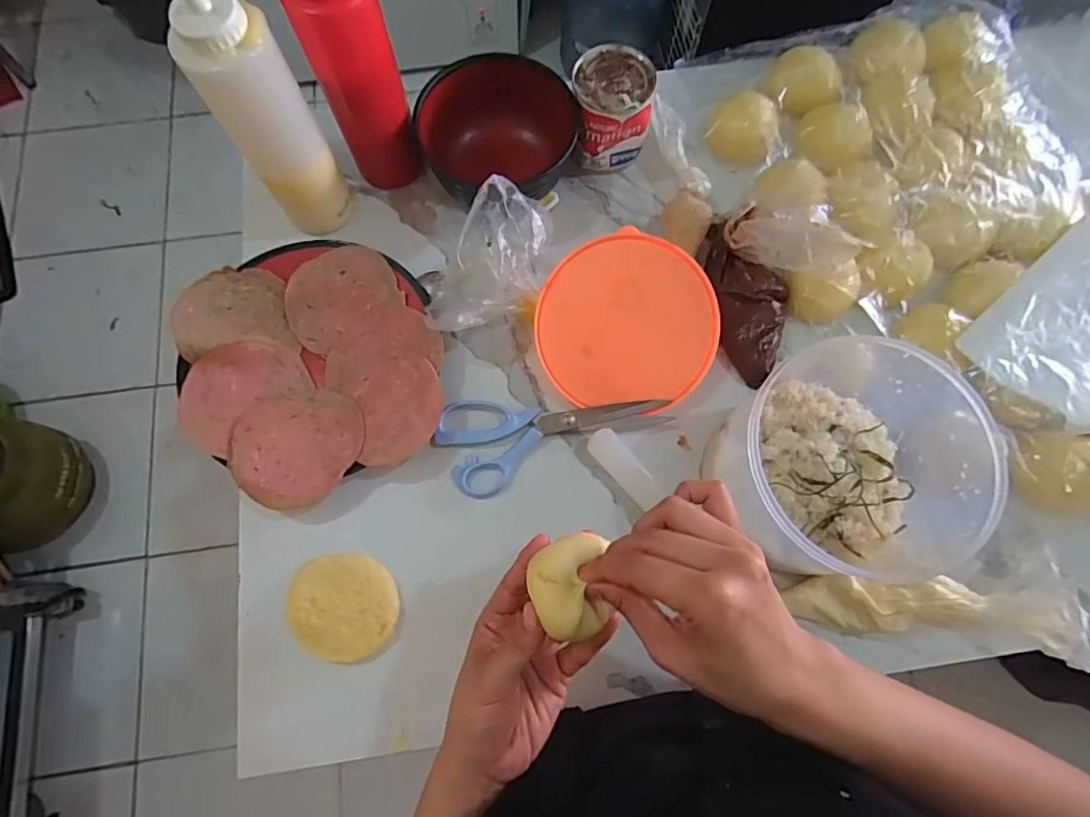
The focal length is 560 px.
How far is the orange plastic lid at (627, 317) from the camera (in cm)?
47.1
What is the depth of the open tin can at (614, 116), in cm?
52.4
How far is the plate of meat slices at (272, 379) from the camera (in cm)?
47.8
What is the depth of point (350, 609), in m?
0.432
